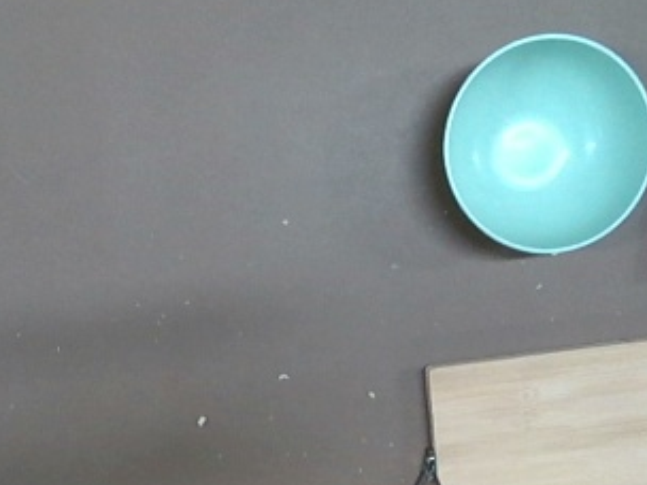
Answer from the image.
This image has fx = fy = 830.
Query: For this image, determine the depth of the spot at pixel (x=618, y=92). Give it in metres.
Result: Approximately 0.542 metres.
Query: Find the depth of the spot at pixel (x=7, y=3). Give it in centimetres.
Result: Looks like 56.2 centimetres.
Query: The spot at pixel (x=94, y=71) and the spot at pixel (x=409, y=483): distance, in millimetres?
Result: It comes to 361 millimetres.
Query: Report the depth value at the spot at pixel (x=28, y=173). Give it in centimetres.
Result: About 56.6 centimetres from the camera.
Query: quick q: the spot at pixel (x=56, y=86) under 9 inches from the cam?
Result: No
